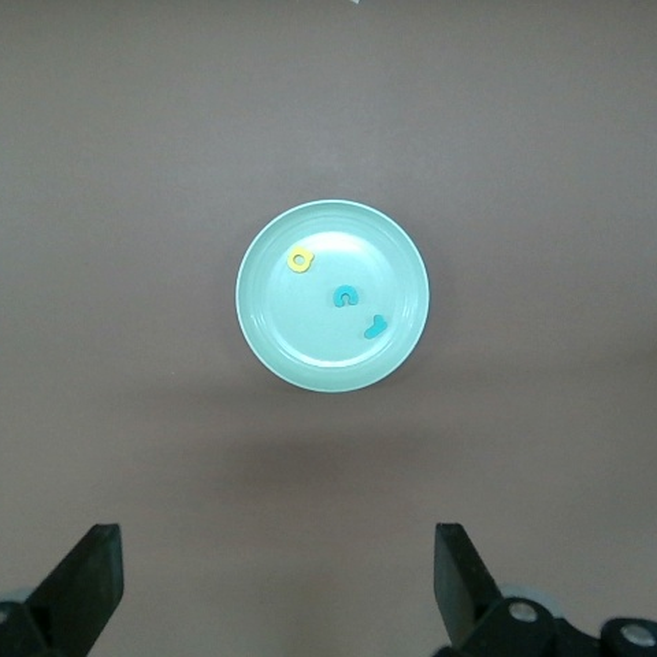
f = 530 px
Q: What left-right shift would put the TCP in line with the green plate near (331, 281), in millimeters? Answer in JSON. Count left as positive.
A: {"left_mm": -29}
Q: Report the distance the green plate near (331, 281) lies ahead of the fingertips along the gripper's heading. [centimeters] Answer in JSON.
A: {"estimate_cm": 40.2}
